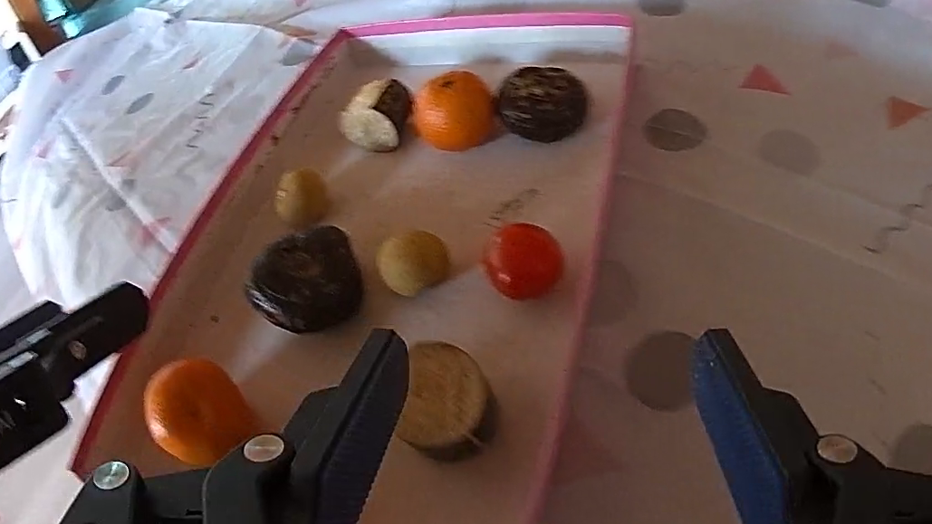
For someone facing the lens head-on, which arm, left or right, could reach the dark brown fruit located at x=305, y=279 without crossing their body? right
If the image were flipped only top to bottom, which side of the red tomato located at x=523, y=261 would the dark brown fruit located at x=305, y=279 be on, left or right? left
